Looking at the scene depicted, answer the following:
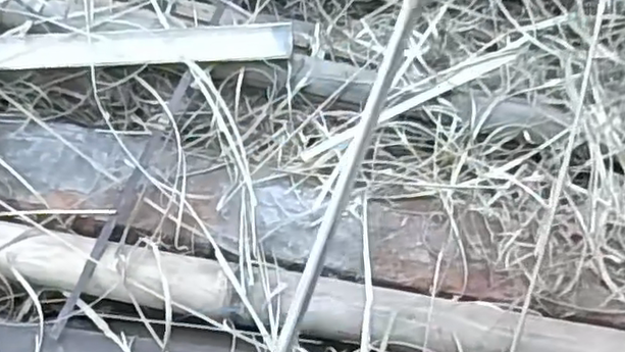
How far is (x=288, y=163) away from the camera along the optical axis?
63.8 centimetres

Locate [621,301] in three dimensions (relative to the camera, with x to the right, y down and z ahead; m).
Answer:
(0.252, 0.104, 0.579)

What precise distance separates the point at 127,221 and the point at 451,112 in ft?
1.00

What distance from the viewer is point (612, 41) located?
2.632ft

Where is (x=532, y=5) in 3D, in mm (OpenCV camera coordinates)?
(255, -199, 833)

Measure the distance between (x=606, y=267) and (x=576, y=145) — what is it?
0.359 ft

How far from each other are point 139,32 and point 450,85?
294 millimetres

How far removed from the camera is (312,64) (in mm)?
647

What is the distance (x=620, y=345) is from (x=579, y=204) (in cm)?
12.6

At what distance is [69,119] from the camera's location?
0.68 meters

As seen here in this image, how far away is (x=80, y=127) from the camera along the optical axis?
2.221 feet

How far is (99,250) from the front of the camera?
1.828 feet

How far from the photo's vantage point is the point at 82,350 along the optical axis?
1.763 feet

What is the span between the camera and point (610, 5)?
823 millimetres

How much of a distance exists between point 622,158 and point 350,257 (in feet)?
0.83

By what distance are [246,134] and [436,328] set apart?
9.53 inches

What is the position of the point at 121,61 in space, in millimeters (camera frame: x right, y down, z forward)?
(-182, -108, 627)

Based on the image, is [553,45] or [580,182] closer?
[580,182]

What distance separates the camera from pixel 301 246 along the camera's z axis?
59.5cm
